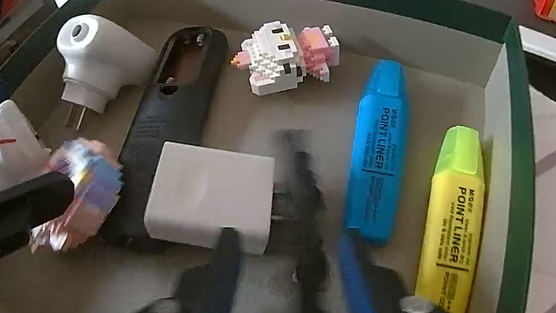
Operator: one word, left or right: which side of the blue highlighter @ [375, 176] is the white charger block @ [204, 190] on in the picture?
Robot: left
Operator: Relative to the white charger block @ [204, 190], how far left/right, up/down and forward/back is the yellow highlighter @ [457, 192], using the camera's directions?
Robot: right: 104mm, then down: 3mm, then forward: 5mm
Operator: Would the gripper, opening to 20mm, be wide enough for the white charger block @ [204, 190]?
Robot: no
